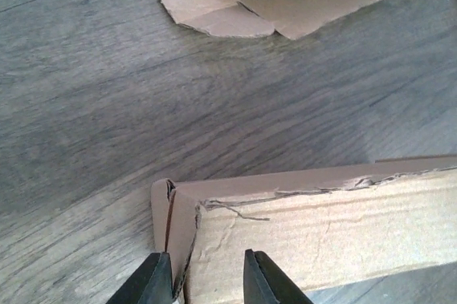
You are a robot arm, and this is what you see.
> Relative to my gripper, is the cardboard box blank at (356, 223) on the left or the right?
right
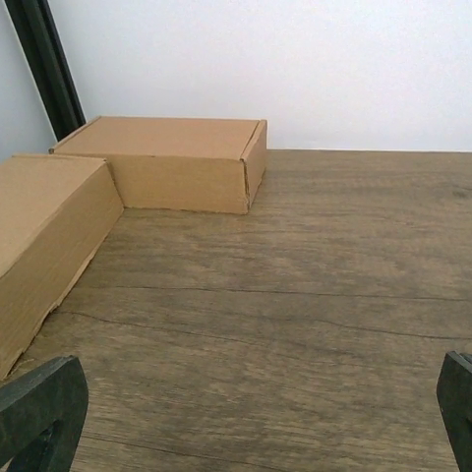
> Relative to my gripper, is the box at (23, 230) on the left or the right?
left
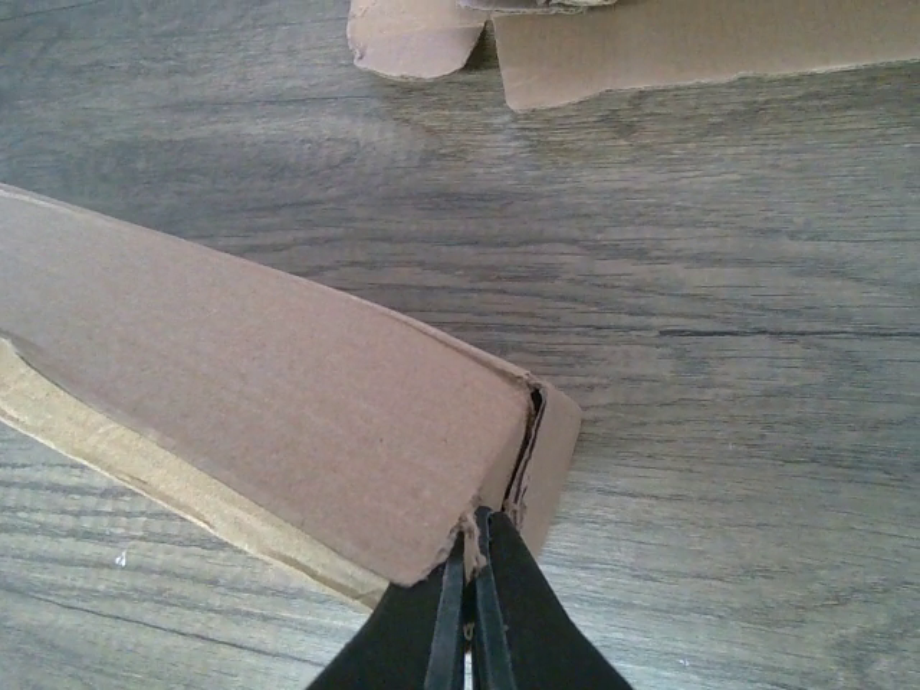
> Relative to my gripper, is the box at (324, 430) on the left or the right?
left
